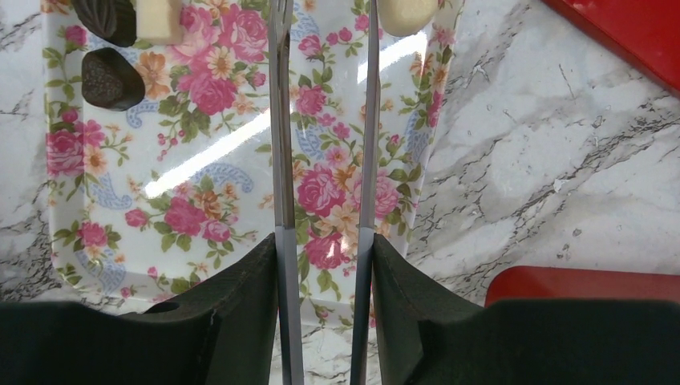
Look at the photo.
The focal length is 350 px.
the depth at the spot at [24, 214]?
Answer: 21.9 centimetres
How far off is the spot at [220, 246] from whoever took this picture?
Answer: 22.4 centimetres
Give me the depth of the spot at [606, 47].
Answer: 20.1 centimetres
Please report the distance between the lens and the spot at [144, 155].
Answer: 20.8 centimetres
